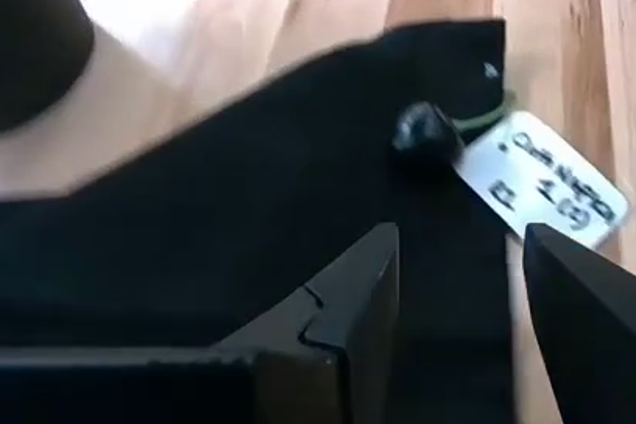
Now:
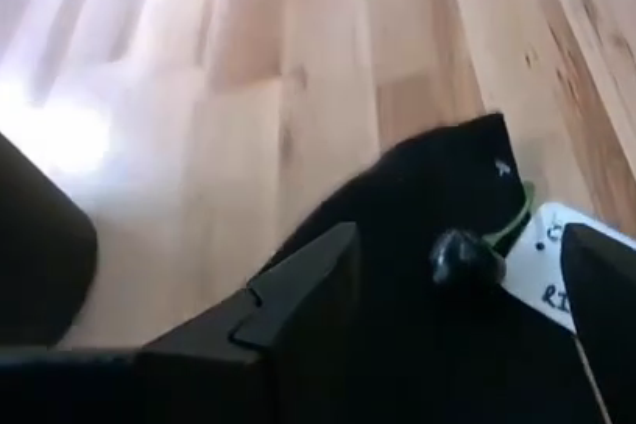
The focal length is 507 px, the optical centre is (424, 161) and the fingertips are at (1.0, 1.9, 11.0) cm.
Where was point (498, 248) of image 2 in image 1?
[464, 135]
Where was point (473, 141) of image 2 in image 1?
[470, 40]
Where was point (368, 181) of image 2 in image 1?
[363, 50]
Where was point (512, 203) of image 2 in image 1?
[489, 101]
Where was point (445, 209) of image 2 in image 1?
[425, 90]
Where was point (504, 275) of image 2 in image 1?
[460, 159]
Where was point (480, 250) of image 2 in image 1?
[447, 130]
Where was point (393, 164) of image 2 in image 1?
[390, 41]
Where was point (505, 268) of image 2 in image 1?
[464, 155]
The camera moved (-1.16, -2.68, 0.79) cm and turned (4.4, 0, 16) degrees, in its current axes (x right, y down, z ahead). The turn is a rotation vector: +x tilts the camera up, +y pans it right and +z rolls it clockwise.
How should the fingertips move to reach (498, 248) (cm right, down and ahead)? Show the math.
In image 1: (464, 135)
Lens distortion: small
Without the rotation = (464, 135) rotated by (-4.4, 0, -16) degrees = (461, 163)
Shift in y = 163 − 248 = -85 px
Pixels from centre = 163 − 161 = 2 px
Depth = (focal length × move down − pixels from centre × move ahead) ÷ shift = (507 × (-2.68) − 2 × 0.79) ÷ (-85) = (-1358.76 − 1.58) ÷ (-85) = -1360.34 ÷ (-85) = 16.0 cm
Right of the camera = (x − centre x) × depth ÷ focal length = (498 − 424) × 16.0 ÷ 507 = 2.3 cm
Down from the camera = (y − centre y) × depth ÷ focal length = (248 − 161) × 16.0 ÷ 507 = 2.7 cm
From the fingertips = (right, down, depth) − fingertips = (2.3, 2.7, 16.0) − (1.0, 1.9, 11.0) = (1.3, 0.8, 5.0) cm
Between the fingers? no
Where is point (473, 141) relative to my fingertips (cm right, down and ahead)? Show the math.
In image 1: (470, 40)
Lens distortion: small
Without the rotation = (470, 40) rotated by (-4.4, 0, -16) degrees = (440, 72)
Shift in y = 72 − 141 = -69 px
Pixels from centre = 72 − 161 = -89 px
Depth = (focal length × move down − pixels from centre × move ahead) ÷ shift = (507 × (-2.68) − (-89) × 0.79) ÷ (-69) = (-1358.76 − (-70.31)) ÷ (-69) = -1288.45 ÷ (-69) = 18.7 cm
Right of the camera = (x − centre x) × depth ÷ focal length = (473 − 424) × 18.7 ÷ 507 = 1.8 cm
Down from the camera = (y − centre y) × depth ÷ focal length = (141 − 161) × 18.7 ÷ 507 = -0.7 cm
From the fingertips = (right, down, depth) − fingertips = (1.8, -0.7, 18.7) − (1.0, 1.9, 11.0) = (0.8, -2.6, 7.7) cm
Between the fingers? no
